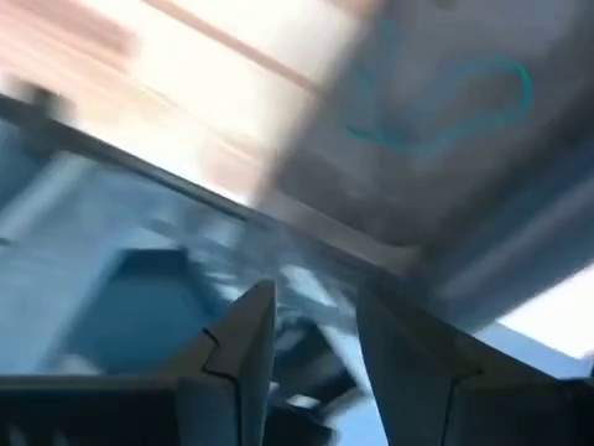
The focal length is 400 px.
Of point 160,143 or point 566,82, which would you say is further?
point 160,143

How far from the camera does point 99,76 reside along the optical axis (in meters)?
0.234

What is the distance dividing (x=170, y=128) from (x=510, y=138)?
8.03 inches

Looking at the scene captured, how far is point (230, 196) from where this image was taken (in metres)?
0.287

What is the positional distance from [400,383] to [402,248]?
9.01 inches

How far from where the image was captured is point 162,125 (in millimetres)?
253

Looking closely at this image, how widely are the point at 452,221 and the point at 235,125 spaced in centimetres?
15.7

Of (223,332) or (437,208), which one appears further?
(437,208)

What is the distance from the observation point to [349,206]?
280 millimetres

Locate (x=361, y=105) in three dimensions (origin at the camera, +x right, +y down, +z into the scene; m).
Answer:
(0.037, -0.066, 0.231)

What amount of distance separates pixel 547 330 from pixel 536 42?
0.256 metres

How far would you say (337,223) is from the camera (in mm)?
293

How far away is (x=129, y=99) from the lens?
0.798 ft

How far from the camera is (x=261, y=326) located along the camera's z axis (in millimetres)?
77

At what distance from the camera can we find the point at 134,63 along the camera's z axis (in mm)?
227

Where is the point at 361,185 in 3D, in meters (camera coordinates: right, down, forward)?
(0.042, -0.025, 0.268)

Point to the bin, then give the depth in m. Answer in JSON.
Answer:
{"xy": [525, 161], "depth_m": 0.240}
